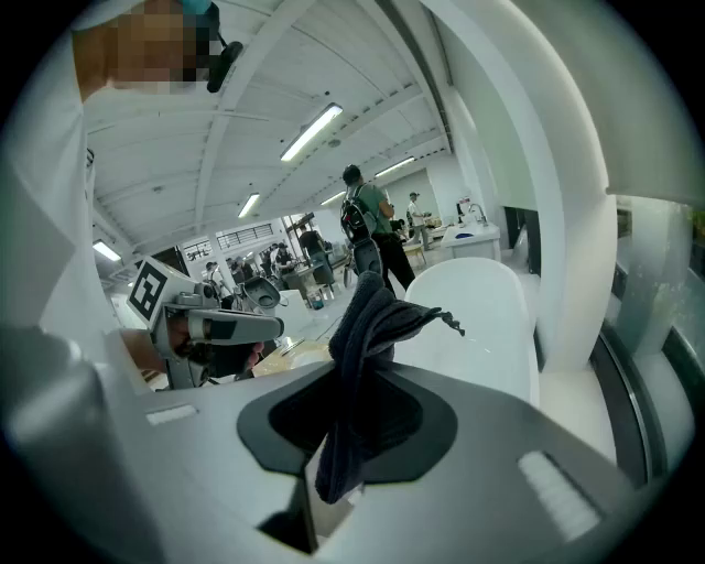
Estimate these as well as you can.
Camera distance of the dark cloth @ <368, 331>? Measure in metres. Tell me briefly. In this image, the depth of the dark cloth @ <368, 331> is roughly 0.099m.
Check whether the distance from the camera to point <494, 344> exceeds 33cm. Yes
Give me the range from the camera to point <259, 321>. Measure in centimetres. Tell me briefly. The distance from the camera to point <259, 321> is 17.4cm.
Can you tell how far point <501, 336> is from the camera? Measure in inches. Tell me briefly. The estimated depth of point <501, 336> from the camera is 27.6in.
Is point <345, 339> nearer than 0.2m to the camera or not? Yes
